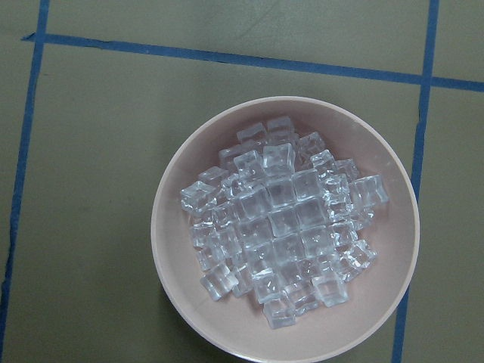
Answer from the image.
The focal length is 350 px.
In reality, the ice at <219, 281> is 26 millimetres wide.
